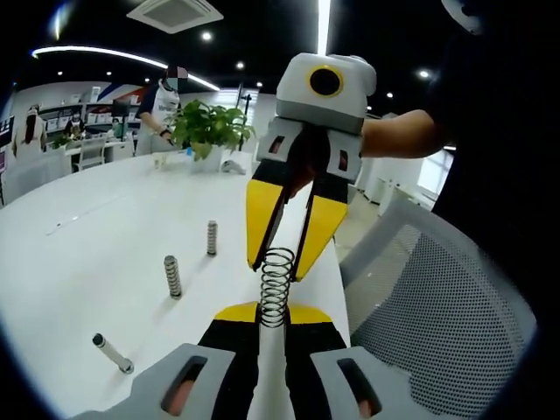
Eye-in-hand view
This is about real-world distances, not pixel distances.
The Euclidean distance from the spot at pixel x=337, y=116 to the spot at pixel x=173, y=297 measures 25.6 centimetres.
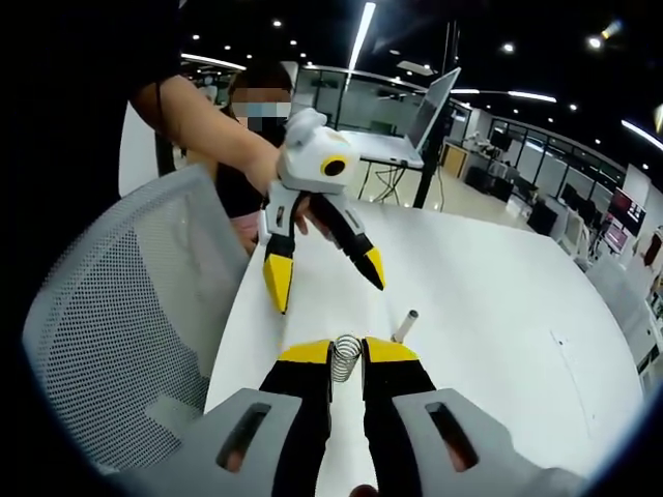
The Euclidean distance from the spot at pixel x=310, y=76 to the spot at pixel x=418, y=310 measures 632.0 centimetres.
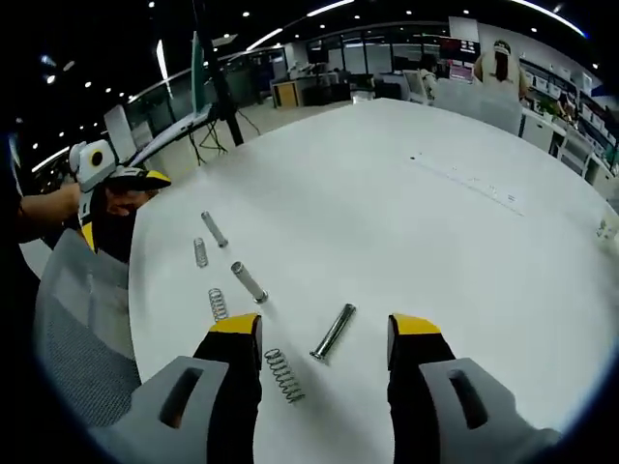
The Euclidean distance from the spot at pixel x=341, y=56 to the spot at pixel x=184, y=108 measures 444.2 centimetres.
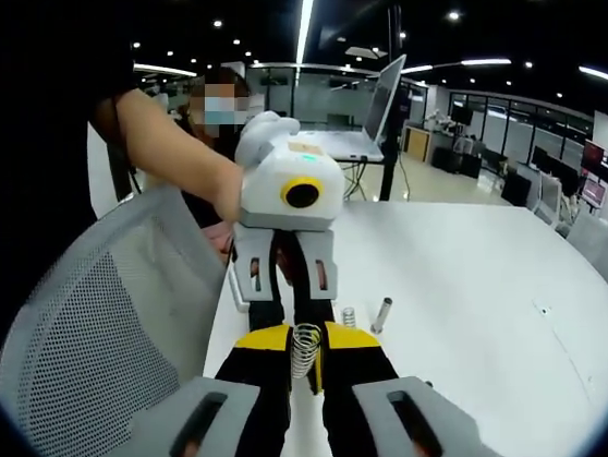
The Euclidean distance from the spot at pixel x=349, y=47 to the spot at pixel x=156, y=76 measures 481.4 centimetres.
